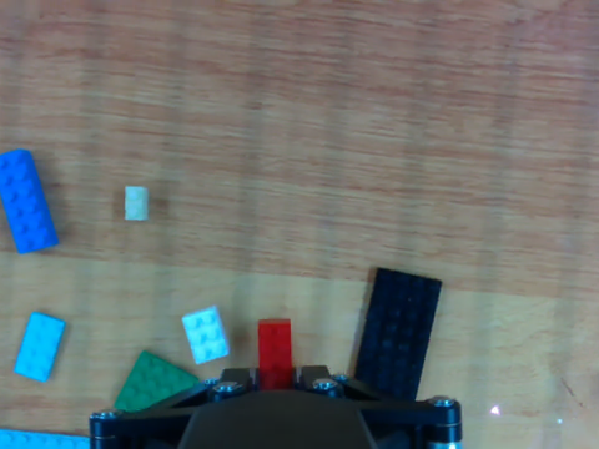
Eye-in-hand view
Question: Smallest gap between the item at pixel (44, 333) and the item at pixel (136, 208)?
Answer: 62 millimeters.

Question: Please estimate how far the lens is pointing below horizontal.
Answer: 87°.

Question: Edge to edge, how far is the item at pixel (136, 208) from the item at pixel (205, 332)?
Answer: 50 millimeters.

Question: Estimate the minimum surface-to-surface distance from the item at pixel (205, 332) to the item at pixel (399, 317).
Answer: 63 millimeters.

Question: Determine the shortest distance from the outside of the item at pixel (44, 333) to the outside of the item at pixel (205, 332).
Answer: 60 millimeters.

